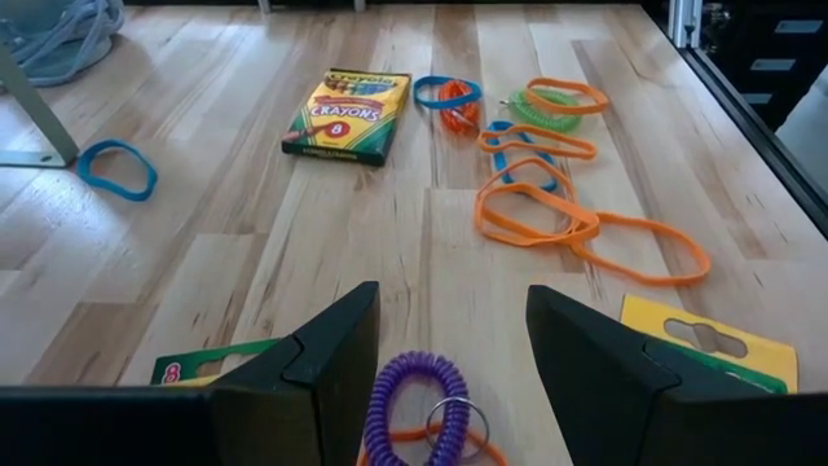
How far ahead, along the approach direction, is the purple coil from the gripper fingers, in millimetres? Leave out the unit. 56
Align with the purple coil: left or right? left
